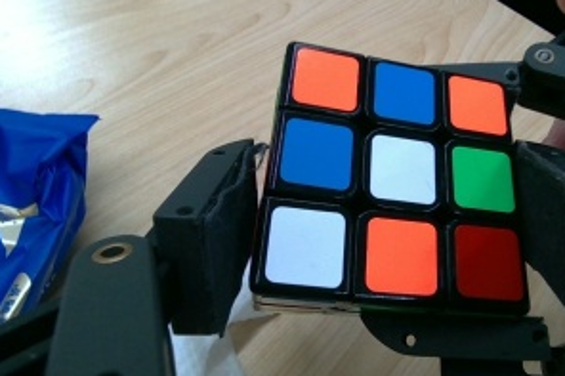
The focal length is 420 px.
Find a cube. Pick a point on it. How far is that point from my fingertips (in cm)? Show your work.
Where the fingertips would meet: pixel (378, 185), depth ≈ 11.2 cm
Cube: pixel (396, 186), depth ≈ 8.5 cm
Ahead = object depth - fingertip depth = 8.5 - 11.2 = -2.7 cm
Right of the fingertips ≈ 0.1 cm
Down from the fingertips ≈ -0.2 cm
Straight-line distance = √(ahead² + right² + down²) = √((-2.7)² + 0.1² + (-0.2)²) = 2.7 cm
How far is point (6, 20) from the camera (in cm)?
26.2
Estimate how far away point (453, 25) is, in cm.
38.8
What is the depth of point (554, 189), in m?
0.08
